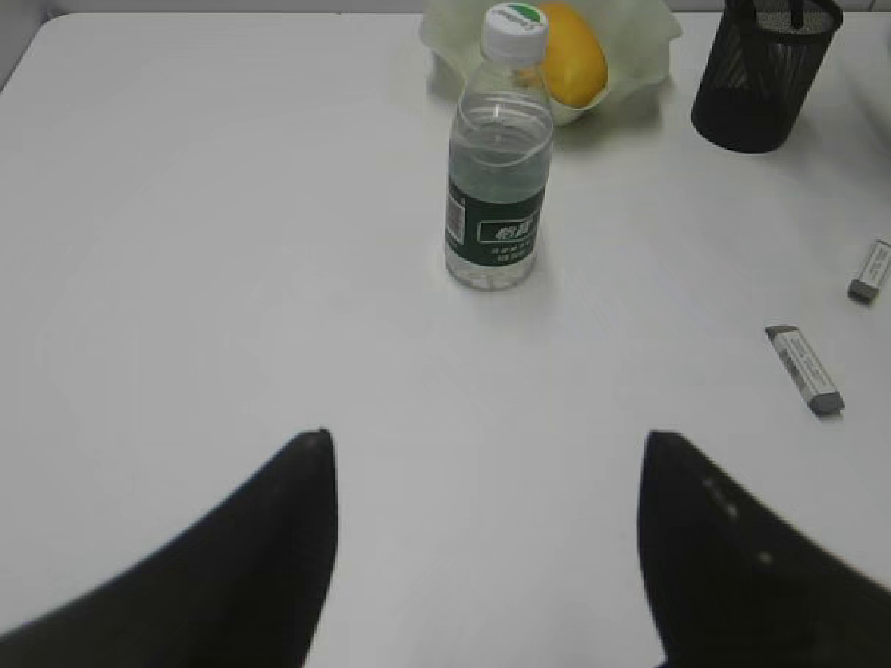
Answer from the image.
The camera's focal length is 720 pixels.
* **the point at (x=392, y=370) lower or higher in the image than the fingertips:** higher
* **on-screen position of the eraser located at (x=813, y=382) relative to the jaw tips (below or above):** above
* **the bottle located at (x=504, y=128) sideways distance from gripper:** right: 13 mm
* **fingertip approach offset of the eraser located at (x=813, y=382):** 272 mm
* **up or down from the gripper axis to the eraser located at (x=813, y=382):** down
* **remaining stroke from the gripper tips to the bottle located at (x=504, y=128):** 282 mm
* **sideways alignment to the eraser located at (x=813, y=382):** right: 192 mm
